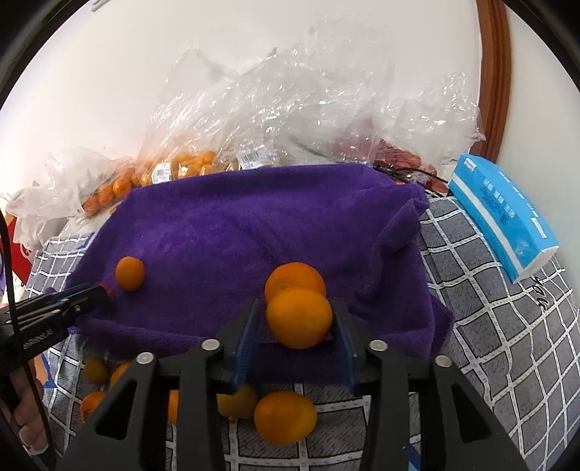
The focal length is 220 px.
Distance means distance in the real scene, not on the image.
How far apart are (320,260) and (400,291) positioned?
7.2 centimetres

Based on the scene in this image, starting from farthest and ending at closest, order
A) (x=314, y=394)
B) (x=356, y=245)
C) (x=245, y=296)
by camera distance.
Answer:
(x=356, y=245), (x=245, y=296), (x=314, y=394)

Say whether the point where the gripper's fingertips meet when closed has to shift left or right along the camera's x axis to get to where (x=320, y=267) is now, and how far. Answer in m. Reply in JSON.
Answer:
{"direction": "right", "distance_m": 0.020}

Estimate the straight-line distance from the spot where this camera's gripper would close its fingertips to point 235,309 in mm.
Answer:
57

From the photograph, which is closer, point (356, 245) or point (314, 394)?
point (314, 394)

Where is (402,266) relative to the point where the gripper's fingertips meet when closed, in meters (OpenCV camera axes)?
(0.077, -0.023, 0.017)

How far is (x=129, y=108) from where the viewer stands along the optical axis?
0.956 ft

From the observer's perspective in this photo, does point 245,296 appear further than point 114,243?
No

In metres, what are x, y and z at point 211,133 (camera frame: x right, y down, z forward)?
(-0.127, -0.174, 0.295)

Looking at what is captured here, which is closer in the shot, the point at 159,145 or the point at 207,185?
the point at 207,185

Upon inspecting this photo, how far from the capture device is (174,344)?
0.110 meters

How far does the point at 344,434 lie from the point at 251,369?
7.0 centimetres

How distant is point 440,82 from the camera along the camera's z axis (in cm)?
22.9

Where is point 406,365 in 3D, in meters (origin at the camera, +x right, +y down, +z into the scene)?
(0.042, 0.044, 0.067)

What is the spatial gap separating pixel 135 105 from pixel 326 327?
19.60 inches

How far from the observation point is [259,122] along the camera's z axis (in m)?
0.256

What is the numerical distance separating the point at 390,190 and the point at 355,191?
0.043 meters

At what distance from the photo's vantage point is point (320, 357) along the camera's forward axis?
107 mm

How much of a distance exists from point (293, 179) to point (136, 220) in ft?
0.696

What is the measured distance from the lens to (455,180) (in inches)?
8.67

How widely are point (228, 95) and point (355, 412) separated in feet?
1.296

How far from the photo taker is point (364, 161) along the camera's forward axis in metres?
0.260

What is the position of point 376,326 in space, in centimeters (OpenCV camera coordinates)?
(5.5, 5.3, 13.5)

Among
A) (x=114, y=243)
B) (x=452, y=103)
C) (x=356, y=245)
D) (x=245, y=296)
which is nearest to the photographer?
(x=245, y=296)

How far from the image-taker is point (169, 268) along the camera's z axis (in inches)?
7.68

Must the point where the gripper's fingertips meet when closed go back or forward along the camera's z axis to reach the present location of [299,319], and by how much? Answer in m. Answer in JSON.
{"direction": "back", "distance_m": 0.034}

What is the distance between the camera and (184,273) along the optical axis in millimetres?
190
